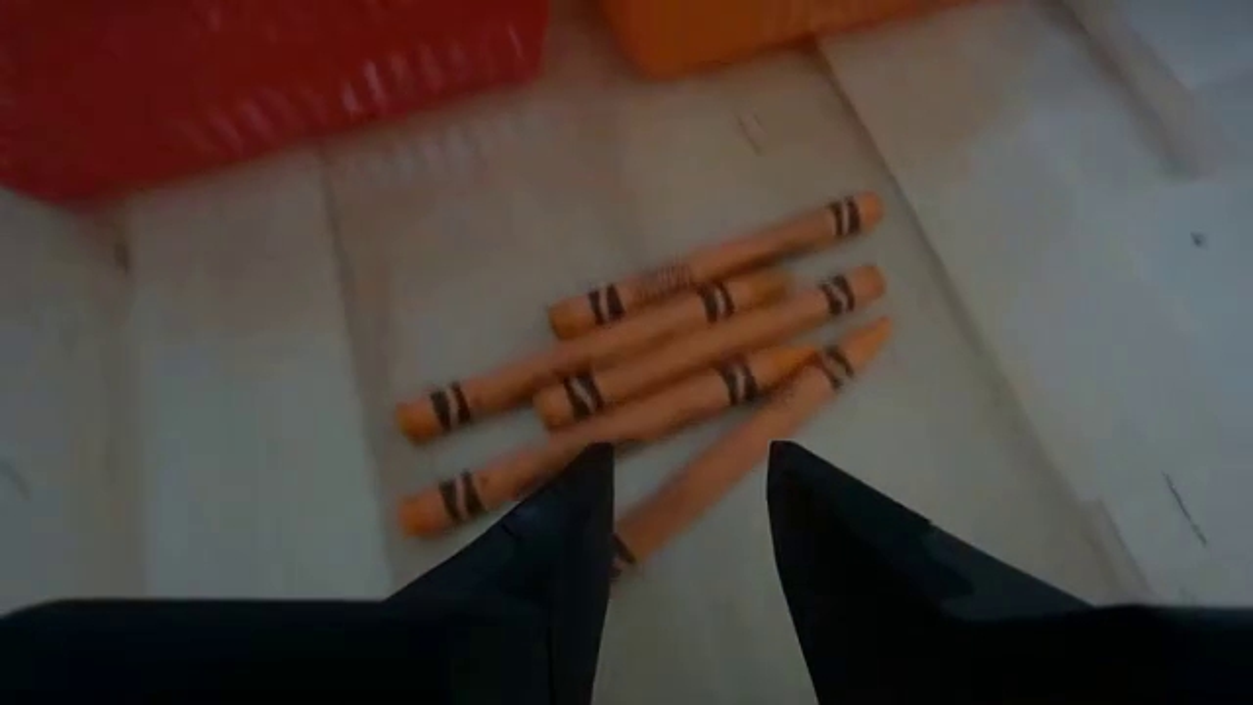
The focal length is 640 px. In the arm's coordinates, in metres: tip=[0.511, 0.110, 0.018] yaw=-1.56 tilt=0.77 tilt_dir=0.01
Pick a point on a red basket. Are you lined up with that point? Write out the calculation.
Red basket: pixel (159, 89)
Where the gripper would land if lowered straight down: (686, 485)
Gap right in the image ≈ -0.106 m
Gap up in the image ≈ 0.073 m
Image right, in the arm's axes = (cos(yaw), sin(yaw)) = (cos(-1.56), sin(-1.56)) = (0.011, -1.000)
Image up, in the arm's axes = (-sin(yaw), cos(yaw)) = (1.000, 0.011)
Move = gap right * image right + gap up * image up = -0.106 * (0.011, -1.000) + 0.073 * (1.000, 0.011) = (0.072, 0.107) m
Goal = tip + move = (0.511, 0.110) + (0.072, 0.107) = (0.583, 0.217) m
Length of the move = sqrt(0.072^2 + 0.107^2) = 0.129 m
Lined up (within 0.02 m)? 0.129 >= 0.02, so no
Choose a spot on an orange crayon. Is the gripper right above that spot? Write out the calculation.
Orange crayon: pixel (850, 216)
Where the gripper would land if lowered straight down: (686, 485)
Gap right in the image ≈ 0.042 m
Gap up in the image ≈ 0.064 m
Image right, in the arm's axes = (cos(yaw), sin(yaw)) = (cos(-1.56), sin(-1.56)) = (0.011, -1.000)
Image up, in the arm's axes = (-sin(yaw), cos(yaw)) = (1.000, 0.011)
Move = gap right * image right + gap up * image up = 0.042 * (0.011, -1.000) + 0.064 * (1.000, 0.011) = (0.064, -0.041) m
Goal = tip + move = (0.511, 0.110) + (0.064, -0.041) = (0.575, 0.069) m
Length of the move = sqrt(0.064^2 + (-0.041)^2) = 0.076 m
Lined up (within 0.02 m)? 0.076 >= 0.02, so no
